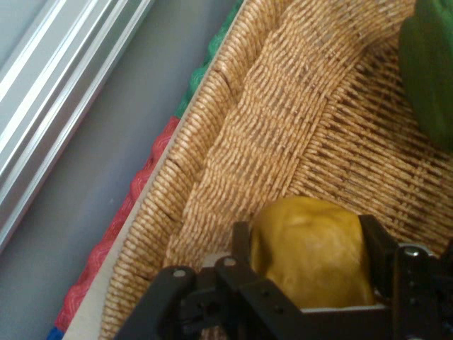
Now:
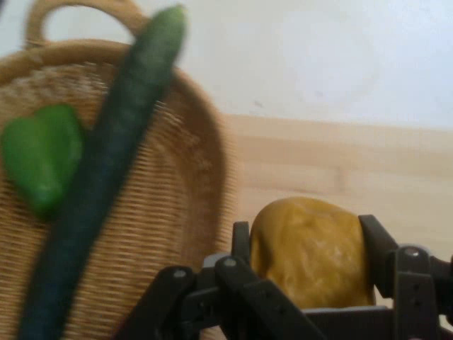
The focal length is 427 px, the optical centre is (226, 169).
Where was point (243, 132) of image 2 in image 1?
out of view
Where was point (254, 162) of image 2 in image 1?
out of view
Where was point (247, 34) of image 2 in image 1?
out of view
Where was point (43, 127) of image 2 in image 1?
out of view
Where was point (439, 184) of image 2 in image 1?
out of view
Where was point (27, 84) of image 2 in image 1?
out of view
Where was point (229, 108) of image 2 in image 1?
out of view
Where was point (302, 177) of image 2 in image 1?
out of view
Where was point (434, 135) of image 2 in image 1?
out of view
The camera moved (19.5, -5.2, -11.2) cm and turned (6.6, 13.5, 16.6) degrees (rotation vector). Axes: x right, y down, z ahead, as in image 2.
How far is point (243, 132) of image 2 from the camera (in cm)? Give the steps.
Same point in image 1: out of view, so can't triangulate
Depth ~ 38.7 cm
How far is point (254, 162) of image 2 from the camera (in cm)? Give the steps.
Same point in image 1: out of view, so can't triangulate
Depth ~ 37.6 cm
